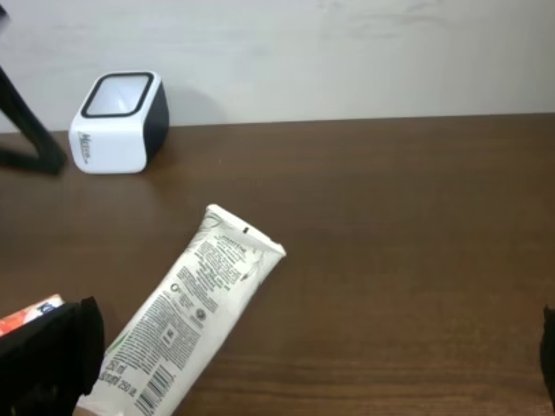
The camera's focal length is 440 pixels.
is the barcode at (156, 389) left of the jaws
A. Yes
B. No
A. Yes
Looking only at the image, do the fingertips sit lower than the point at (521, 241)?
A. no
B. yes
B. yes
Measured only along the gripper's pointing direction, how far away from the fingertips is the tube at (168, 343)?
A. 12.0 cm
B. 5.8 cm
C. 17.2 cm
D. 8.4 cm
A. 12.0 cm
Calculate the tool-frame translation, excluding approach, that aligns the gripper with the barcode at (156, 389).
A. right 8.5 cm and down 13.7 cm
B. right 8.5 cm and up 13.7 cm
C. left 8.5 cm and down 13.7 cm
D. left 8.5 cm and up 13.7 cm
C. left 8.5 cm and down 13.7 cm
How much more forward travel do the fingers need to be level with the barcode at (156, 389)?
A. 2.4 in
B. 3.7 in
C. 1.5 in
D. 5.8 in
B. 3.7 in
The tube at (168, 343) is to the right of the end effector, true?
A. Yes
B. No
B. No
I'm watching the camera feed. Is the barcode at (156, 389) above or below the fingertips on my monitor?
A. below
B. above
A. below
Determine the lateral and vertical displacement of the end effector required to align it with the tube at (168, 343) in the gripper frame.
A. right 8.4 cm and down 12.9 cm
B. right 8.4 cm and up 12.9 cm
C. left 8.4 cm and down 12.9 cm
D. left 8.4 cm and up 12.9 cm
C. left 8.4 cm and down 12.9 cm
